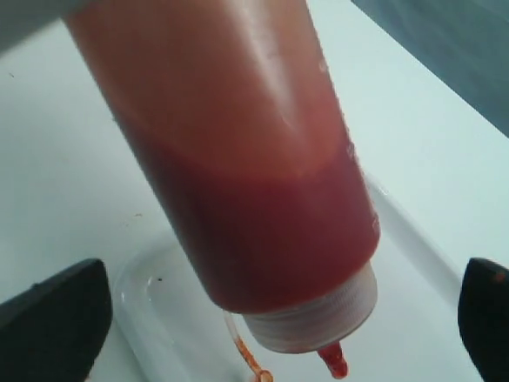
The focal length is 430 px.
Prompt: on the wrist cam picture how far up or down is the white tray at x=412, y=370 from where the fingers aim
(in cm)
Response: 12.1 centimeters down

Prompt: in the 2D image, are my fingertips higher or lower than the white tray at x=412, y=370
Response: higher

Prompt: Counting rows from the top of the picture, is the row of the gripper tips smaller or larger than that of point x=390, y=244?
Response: larger

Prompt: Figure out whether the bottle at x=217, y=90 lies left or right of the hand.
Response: left

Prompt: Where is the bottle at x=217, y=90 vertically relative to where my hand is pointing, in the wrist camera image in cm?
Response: 6.2 centimeters up

